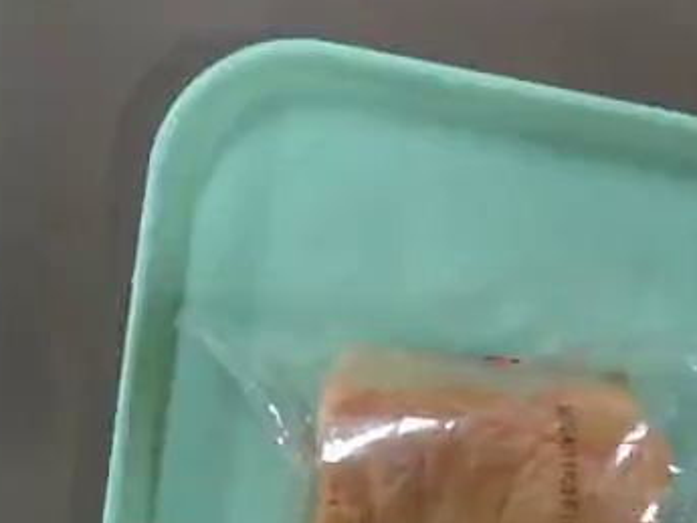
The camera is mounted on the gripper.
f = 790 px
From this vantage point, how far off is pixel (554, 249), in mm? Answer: 186 millimeters.
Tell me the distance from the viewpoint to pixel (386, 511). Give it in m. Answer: 0.148 meters.
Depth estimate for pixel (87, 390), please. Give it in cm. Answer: 20.2 centimeters.
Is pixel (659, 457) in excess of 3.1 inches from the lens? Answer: Yep.
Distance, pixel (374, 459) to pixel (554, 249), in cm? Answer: 7.2 centimeters.
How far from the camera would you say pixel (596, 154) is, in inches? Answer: 7.2 inches.
